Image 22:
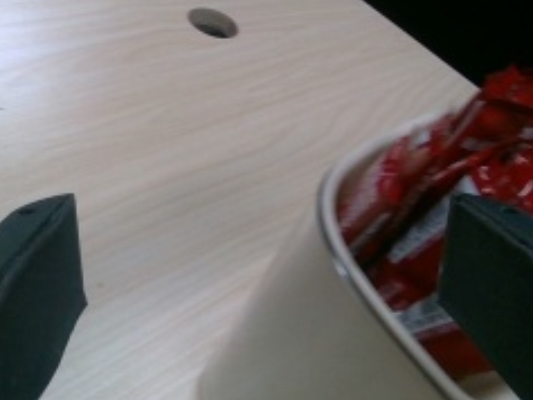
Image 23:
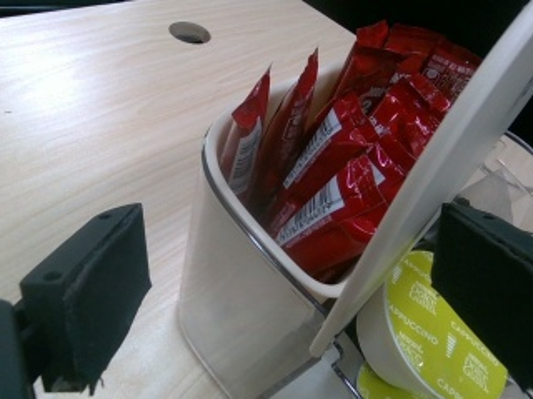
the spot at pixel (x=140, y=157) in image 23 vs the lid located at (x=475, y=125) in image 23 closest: The lid located at (x=475, y=125) in image 23
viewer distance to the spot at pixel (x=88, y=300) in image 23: 6.6 centimeters
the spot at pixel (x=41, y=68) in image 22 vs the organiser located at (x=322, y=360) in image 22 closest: The organiser located at (x=322, y=360) in image 22
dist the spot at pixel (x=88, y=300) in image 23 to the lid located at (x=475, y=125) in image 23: 7.3 centimeters
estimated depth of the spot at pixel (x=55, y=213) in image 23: 23.5 centimeters
